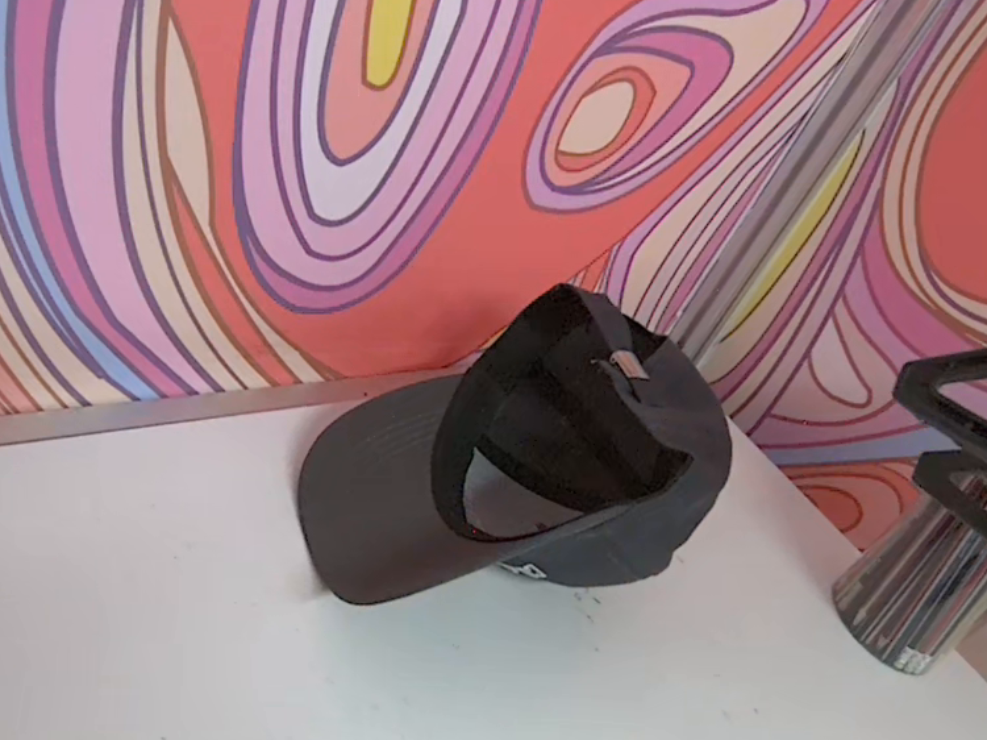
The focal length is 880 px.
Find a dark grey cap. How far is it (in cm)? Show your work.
Location: (587, 419)
Edge pixels: (334, 593), (698, 374)
Apparent size = √((698 - 334)² + (593 - 374)²) = 425 px
Physical size ≈ 23.6 cm
Distance = focal length · physical size / apparent size = 880 · 23.6 / 425 = 48.9 cm
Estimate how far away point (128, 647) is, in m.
0.393
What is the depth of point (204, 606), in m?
0.425
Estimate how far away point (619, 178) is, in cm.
66.4
